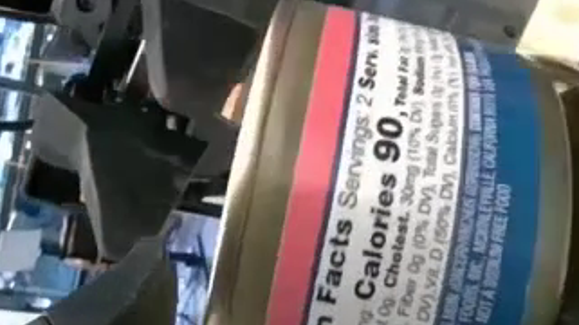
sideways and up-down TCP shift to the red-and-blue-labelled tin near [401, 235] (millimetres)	right by 8, then up by 21
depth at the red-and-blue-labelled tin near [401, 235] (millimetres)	77
